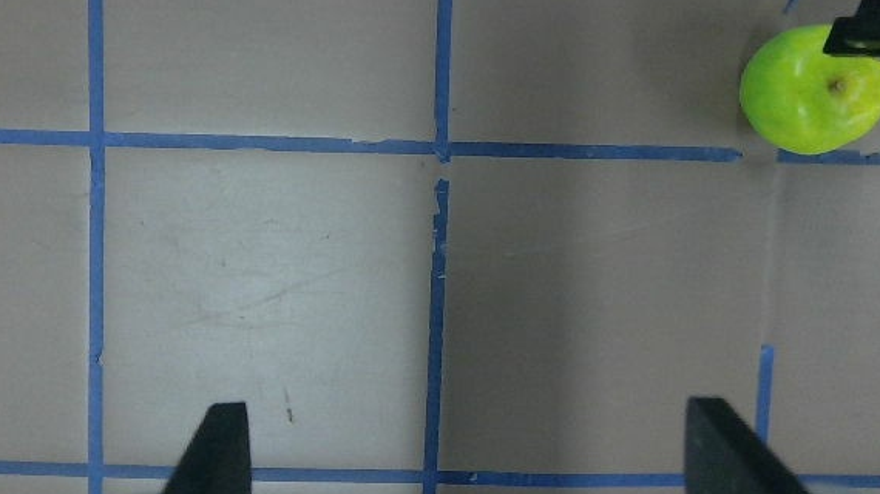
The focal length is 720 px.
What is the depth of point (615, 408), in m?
0.517
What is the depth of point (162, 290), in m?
0.506
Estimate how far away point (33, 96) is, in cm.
49.4
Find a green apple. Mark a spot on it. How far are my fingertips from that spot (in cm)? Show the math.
Where the fingertips would meet: at (462, 415), depth ≈ 16.0 cm
Green apple: at (809, 101), depth ≈ 43.9 cm
Forward = object depth - fingertip depth = 43.9 - 16.0 = 27.9 cm
Right of the fingertips ≈ 23.5 cm
Down from the fingertips ≈ -9.3 cm
Total distance = √(forward² + right² + down²) = √(27.9² + 23.5² + (-9.3)²) = 37.6 cm
